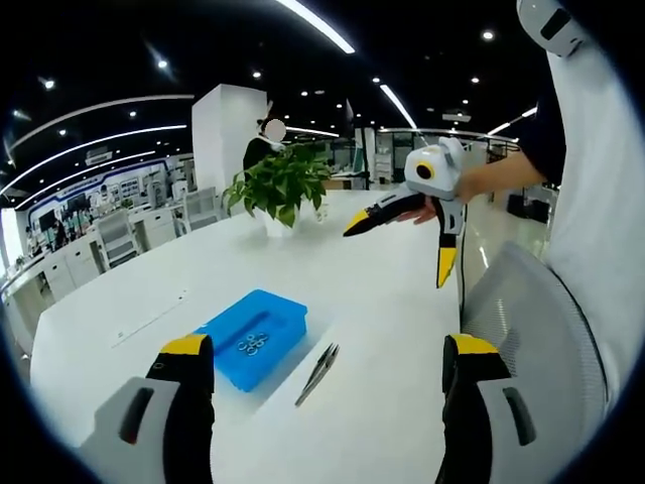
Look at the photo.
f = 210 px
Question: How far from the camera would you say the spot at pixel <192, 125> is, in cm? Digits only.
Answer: 295

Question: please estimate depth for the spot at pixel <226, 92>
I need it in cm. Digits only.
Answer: 252

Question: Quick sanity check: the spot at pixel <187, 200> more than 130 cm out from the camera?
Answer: Yes

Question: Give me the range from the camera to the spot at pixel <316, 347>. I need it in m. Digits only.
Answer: 0.31

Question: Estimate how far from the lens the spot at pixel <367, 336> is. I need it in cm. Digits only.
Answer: 32

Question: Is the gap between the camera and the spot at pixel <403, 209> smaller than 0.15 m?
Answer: No

